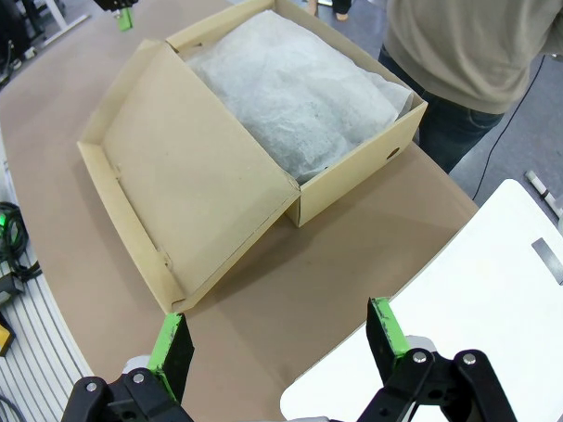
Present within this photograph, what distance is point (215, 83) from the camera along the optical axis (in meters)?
0.453

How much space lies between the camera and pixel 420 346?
3.98 inches

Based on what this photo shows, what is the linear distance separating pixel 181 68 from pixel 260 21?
0.549 ft

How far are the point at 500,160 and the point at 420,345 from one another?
1822 millimetres

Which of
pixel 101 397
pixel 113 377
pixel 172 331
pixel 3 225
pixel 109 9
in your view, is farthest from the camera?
pixel 3 225

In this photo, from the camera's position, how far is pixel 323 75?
1.340ft

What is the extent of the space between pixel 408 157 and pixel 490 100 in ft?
0.777

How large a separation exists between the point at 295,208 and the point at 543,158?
1.902 meters

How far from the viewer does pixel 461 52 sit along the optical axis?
1.551 feet

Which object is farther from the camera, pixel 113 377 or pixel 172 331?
pixel 113 377

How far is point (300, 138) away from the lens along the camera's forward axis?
15.97 inches

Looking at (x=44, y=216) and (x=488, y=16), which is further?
(x=44, y=216)

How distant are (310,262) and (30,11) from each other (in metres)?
3.194

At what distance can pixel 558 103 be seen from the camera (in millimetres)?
1703

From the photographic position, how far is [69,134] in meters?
0.537

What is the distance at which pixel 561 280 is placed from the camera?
12.31 inches

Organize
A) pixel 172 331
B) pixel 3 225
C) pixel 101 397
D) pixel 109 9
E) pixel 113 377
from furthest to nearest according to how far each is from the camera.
pixel 3 225 > pixel 109 9 > pixel 113 377 > pixel 172 331 > pixel 101 397

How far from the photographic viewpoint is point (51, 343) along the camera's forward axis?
1.685ft

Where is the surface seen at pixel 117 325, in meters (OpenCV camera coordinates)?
(-0.227, 0.155, 0.405)

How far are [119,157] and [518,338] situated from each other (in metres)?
0.652

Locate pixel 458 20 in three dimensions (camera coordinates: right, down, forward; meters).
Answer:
(0.286, -0.311, 0.429)

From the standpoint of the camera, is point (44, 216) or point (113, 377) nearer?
point (113, 377)

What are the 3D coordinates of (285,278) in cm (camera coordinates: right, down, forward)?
(0.5, 8.7, 42.7)
